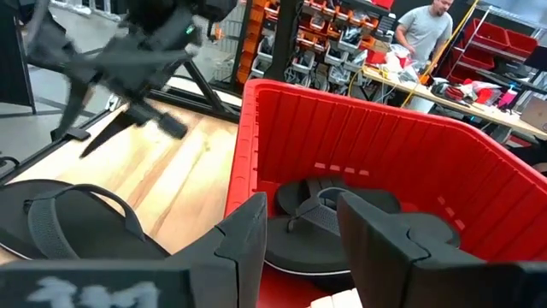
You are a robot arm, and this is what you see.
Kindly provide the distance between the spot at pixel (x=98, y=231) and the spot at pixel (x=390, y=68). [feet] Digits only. 9.1
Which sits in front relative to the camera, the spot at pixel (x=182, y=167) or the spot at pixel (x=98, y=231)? spot at pixel (x=98, y=231)
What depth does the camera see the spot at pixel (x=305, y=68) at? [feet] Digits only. 8.4
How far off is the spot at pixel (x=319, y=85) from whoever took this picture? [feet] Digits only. 8.6
